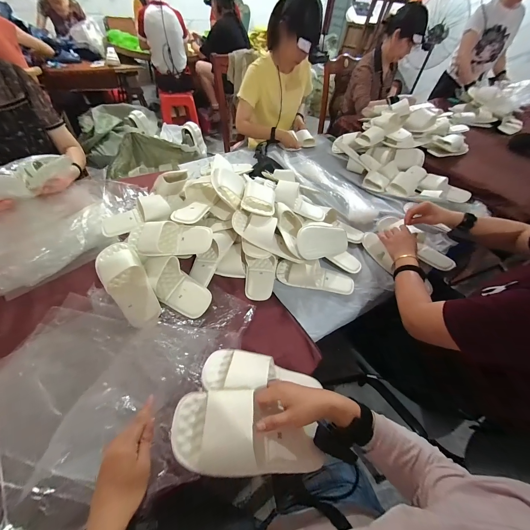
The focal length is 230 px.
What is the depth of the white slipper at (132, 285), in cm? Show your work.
Edges: (108, 246), (148, 324)
True span across the view ≈ 22.4 cm
Apparent span = √((148 − 108)² + (324 − 246)²) = 88 px
Distance = focal length × true span ÷ apparent span = 230 × 22.4 ÷ 88 = 58.5 cm
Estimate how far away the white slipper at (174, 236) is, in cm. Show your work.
Edges: (137, 238), (213, 238)
True span across the view ≈ 21.1 cm
Apparent span = 213 − 137 = 76 px
Distance = focal length × true span ÷ apparent span = 230 × 21.1 ÷ 76 = 63.9 cm
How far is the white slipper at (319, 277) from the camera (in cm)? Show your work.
Edges: (276, 271), (354, 283)
True span across the view ≈ 23.5 cm
Apparent span = √((354 − 276)² + (283 − 271)²) = 79 px
Distance = focal length × true span ÷ apparent span = 230 × 23.5 ÷ 79 = 68.4 cm
